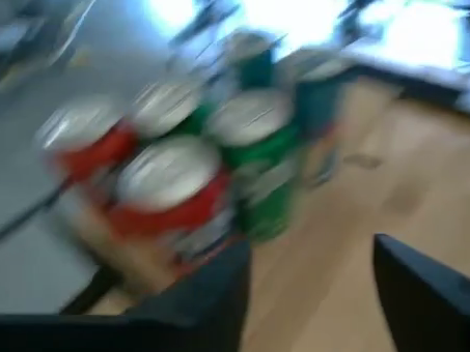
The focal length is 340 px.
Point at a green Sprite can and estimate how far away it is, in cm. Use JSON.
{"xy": [172, 108], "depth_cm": 25.2}
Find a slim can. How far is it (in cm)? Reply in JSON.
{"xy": [314, 66], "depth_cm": 26.9}
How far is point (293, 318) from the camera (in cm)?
41.6
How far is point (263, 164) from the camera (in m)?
0.237
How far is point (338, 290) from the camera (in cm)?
43.8
